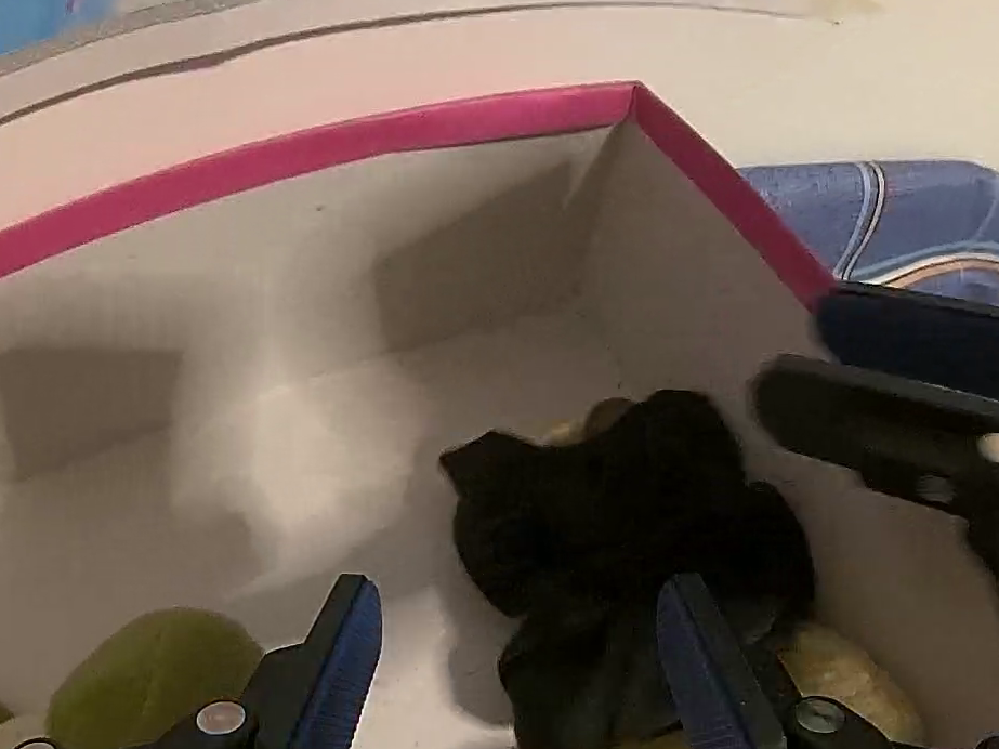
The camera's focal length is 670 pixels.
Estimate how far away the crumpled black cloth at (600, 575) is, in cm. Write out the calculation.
Actual size ~ 8.7 cm
Endpoints: (495, 609), (796, 514)
Size in pixels = sqrt((796 - 495)**2 + (609 - 514)**2) = 316 px
Depth = focal length * actual size / size in pixels = 670 * 8.7 / 316 = 18.4 cm
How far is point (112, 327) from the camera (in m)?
0.170
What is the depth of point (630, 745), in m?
0.157
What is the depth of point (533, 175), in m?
0.199
